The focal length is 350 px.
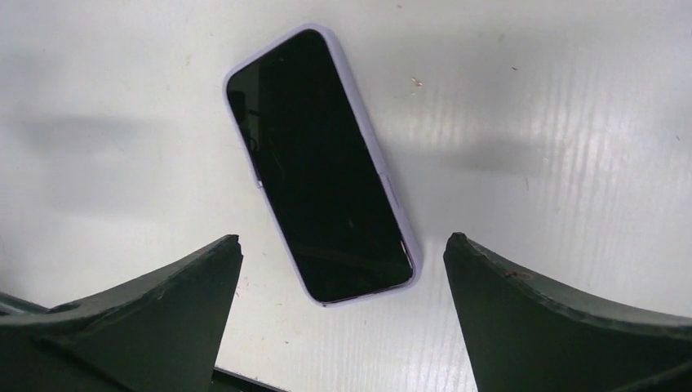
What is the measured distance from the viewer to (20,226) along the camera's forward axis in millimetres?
342

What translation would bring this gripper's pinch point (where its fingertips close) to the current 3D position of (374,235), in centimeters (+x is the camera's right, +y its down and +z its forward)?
(1.6, 0.2, 4.5)

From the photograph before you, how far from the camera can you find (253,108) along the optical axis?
0.675ft

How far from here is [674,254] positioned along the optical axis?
15.5cm

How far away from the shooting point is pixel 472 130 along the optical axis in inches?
6.91

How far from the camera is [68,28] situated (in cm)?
26.5

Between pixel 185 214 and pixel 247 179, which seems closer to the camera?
pixel 247 179

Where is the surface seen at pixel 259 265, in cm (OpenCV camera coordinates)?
(-5.9, 4.6, 24.1)

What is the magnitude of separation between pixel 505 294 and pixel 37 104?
38.0cm

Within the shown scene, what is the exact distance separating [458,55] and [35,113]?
346 mm

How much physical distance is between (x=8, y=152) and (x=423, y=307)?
0.393m

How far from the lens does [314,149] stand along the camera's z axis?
19.7 centimetres

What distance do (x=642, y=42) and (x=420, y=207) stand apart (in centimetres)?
11.8

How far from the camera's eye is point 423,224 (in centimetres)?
19.4

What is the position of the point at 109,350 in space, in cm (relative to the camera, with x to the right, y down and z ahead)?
(-4.6, 2.9, 6.7)

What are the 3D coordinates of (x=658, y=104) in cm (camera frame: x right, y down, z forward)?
(13.2, -4.0, 14.7)

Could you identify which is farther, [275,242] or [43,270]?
[43,270]

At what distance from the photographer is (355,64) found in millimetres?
191

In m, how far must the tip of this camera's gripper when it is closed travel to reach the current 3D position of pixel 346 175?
0.054

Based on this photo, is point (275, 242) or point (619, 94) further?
point (275, 242)

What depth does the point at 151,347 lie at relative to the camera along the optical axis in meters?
0.082

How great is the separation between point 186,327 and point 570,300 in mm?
99

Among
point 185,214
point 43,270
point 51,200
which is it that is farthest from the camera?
point 43,270

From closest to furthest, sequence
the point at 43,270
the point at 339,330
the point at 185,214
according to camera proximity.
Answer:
the point at 339,330 < the point at 185,214 < the point at 43,270

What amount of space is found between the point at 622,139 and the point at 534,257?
0.066m

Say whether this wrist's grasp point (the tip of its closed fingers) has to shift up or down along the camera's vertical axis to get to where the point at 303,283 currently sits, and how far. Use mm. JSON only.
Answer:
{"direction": "down", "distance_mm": 35}

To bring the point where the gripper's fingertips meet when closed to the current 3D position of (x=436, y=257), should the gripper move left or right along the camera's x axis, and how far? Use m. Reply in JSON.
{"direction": "right", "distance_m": 0.051}
